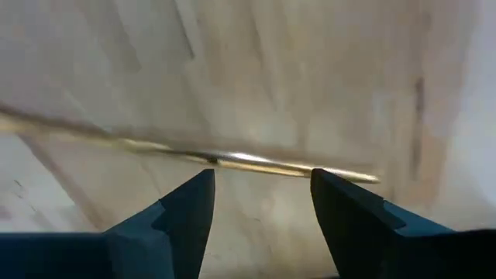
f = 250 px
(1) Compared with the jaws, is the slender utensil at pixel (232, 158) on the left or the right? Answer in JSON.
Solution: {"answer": "left"}
